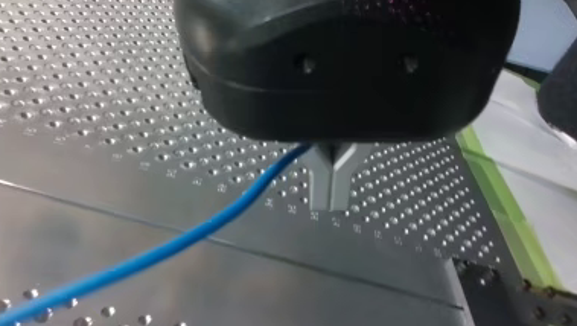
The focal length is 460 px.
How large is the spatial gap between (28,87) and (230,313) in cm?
23.9

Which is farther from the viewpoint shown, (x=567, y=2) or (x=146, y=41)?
(x=567, y=2)

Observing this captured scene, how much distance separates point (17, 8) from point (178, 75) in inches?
6.19

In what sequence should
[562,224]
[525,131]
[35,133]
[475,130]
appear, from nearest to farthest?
[35,133] → [562,224] → [475,130] → [525,131]

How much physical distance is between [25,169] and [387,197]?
30.1cm

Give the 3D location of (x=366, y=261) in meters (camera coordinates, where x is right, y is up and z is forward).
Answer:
(0.061, -0.078, 0.363)

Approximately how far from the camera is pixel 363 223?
39.8 cm

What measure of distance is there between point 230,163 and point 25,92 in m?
0.164

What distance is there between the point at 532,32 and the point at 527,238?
2.627 ft

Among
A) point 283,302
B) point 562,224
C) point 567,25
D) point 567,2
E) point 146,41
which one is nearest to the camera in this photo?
point 283,302

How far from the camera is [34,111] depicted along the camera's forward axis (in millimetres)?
346

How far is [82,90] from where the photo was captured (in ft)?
1.269

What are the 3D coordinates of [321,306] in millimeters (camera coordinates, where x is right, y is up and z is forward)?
(23, -98, 312)

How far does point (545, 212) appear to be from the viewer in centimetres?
55.2

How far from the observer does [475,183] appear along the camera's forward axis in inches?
21.09

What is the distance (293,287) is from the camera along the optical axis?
0.315m

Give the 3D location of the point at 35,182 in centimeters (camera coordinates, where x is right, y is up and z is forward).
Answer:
(-16.2, -1.2, 30.0)

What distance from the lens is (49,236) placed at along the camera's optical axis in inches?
10.76

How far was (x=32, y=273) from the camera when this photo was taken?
0.830 feet

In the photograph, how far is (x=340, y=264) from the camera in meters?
0.350

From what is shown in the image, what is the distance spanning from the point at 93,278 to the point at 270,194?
15.8cm

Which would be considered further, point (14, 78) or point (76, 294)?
point (14, 78)

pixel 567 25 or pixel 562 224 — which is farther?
pixel 567 25
